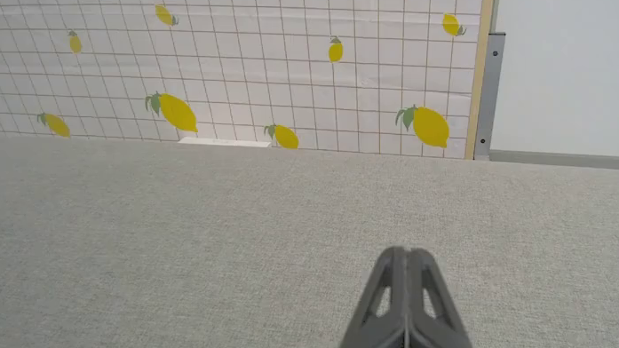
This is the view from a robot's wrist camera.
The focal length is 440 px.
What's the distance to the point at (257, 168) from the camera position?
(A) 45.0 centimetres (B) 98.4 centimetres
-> (A) 45.0 centimetres
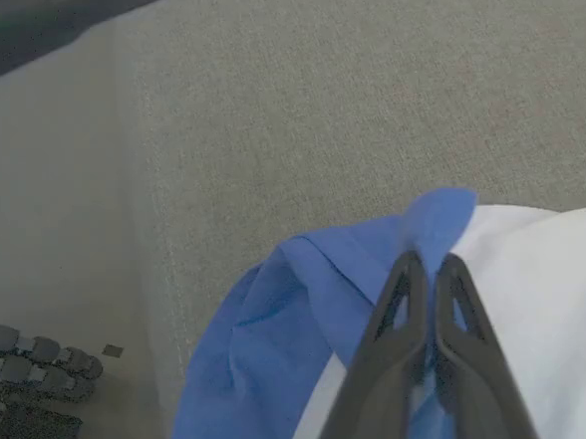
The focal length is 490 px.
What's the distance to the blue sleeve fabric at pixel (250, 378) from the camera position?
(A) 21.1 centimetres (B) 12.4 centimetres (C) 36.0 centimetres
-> (A) 21.1 centimetres
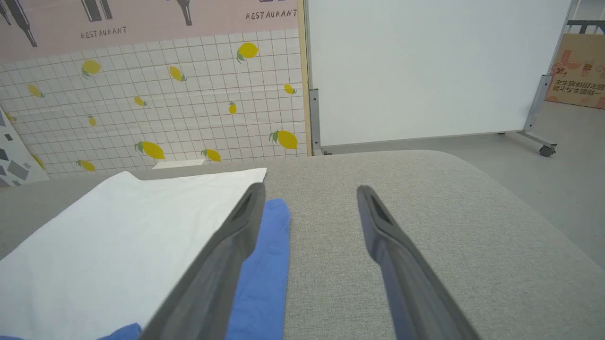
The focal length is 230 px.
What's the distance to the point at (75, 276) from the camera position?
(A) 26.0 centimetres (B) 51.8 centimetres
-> (A) 26.0 centimetres
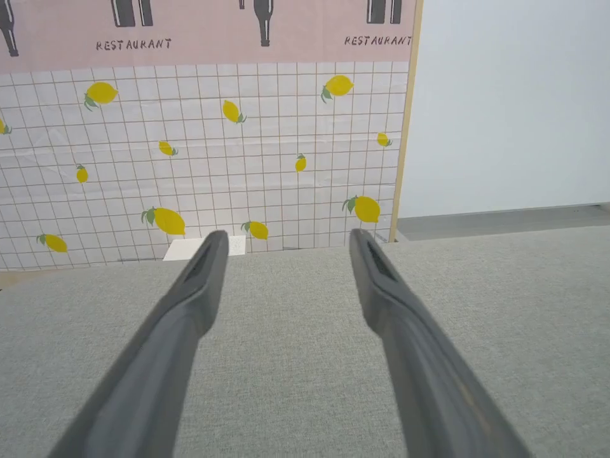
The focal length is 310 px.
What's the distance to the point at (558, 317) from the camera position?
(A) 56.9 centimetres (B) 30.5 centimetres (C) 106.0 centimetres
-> (B) 30.5 centimetres
